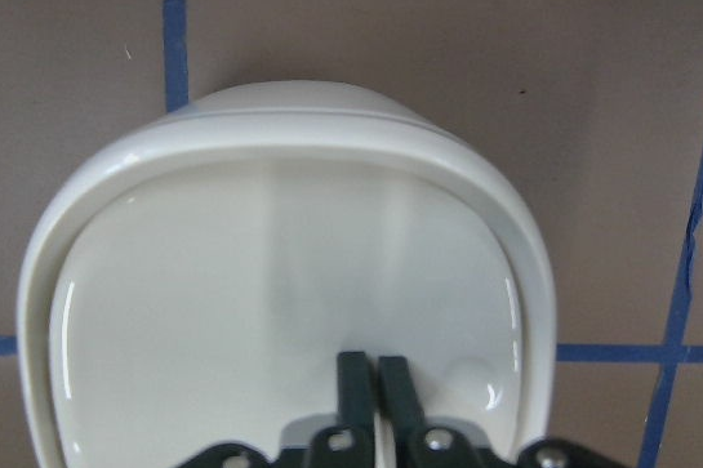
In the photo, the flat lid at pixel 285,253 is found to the left of the gripper.
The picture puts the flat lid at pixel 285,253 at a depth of 15 centimetres.
